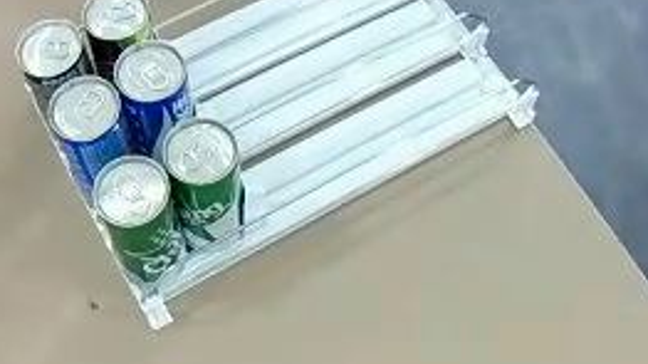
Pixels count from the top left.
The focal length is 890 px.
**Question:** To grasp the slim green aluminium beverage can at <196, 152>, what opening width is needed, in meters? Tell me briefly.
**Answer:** The breadth of the slim green aluminium beverage can at <196, 152> is about 0.046m.

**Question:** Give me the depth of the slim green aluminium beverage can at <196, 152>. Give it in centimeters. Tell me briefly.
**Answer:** The camera is separated from the slim green aluminium beverage can at <196, 152> by 59.1cm.

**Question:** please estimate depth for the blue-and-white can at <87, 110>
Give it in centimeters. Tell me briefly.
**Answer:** The camera is separated from the blue-and-white can at <87, 110> by 59.3cm.

